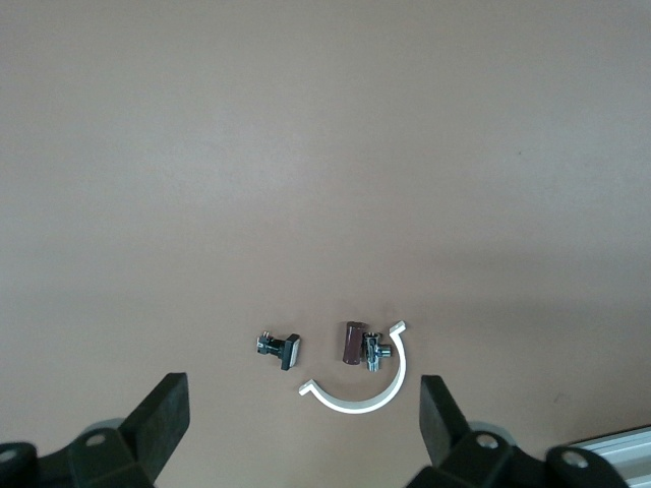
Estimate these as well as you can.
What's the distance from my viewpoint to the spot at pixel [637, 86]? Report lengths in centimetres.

~55.2 centimetres

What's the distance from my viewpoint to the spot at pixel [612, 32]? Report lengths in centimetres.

~54.6 centimetres

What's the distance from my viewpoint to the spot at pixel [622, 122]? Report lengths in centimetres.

~55.9 centimetres

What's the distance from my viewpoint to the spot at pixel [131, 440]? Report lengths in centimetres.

~11.3 centimetres

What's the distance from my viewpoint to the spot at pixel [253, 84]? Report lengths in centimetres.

~59.7 centimetres

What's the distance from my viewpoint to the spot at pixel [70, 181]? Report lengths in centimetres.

~63.8 centimetres

